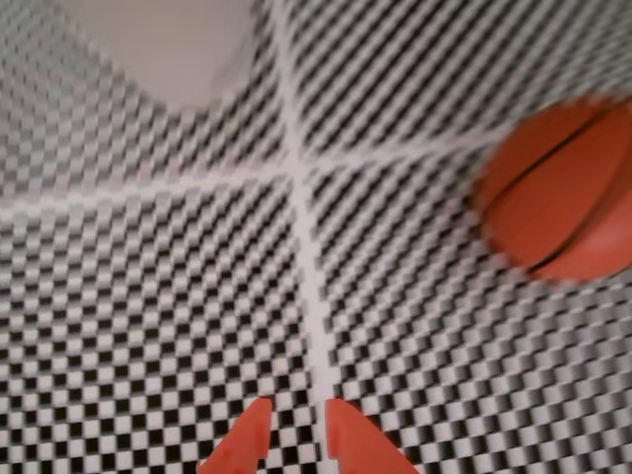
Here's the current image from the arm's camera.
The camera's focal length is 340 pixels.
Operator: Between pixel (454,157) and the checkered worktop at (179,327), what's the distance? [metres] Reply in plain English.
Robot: The segment joining pixel (454,157) and the checkered worktop at (179,327) has a length of 0.139 m.
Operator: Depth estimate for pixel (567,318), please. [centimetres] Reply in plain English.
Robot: From the viewpoint of this photo, pixel (567,318) is 14.2 cm away.
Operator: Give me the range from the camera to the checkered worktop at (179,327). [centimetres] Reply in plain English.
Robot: The camera is separated from the checkered worktop at (179,327) by 14.1 cm.
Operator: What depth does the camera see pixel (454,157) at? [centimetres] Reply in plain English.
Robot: Measured from the camera, pixel (454,157) is 15.4 cm away.
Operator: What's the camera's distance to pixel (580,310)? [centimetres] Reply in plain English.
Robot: The range from the camera to pixel (580,310) is 14.2 cm.
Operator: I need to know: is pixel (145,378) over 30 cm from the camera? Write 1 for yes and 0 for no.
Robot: 0
